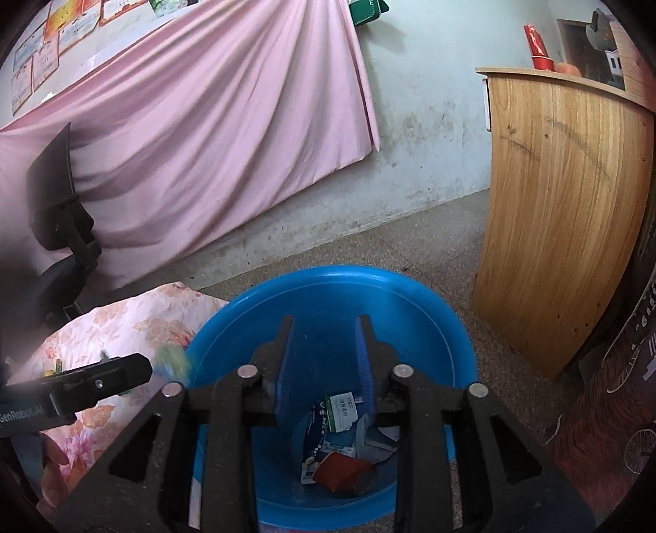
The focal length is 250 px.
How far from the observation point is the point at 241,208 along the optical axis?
0.975m

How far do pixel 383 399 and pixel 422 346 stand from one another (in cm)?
18.6

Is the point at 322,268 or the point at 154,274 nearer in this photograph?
the point at 322,268

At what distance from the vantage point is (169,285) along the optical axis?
310 millimetres

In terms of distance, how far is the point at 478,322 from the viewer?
698 millimetres

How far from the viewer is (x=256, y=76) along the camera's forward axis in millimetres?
755

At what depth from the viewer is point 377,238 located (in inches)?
47.82

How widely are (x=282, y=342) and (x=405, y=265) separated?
989 mm

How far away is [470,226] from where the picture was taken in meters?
1.156

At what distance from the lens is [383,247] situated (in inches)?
45.47

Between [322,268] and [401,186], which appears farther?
[401,186]

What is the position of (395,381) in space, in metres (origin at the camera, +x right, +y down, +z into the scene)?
(0.022, 0.037, 0.068)

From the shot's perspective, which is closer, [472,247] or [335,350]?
[335,350]

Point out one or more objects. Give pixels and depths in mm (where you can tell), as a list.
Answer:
- red crumpled wrapper [345, 475]: 259 mm
- black office chair [61, 217]
- pink curtain [213, 135]: 809 mm

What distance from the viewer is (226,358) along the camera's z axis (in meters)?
0.257

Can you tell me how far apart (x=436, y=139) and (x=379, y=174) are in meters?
0.422

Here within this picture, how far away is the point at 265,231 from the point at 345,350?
86.9 cm

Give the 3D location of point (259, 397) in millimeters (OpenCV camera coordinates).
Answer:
(-20, 43, 69)
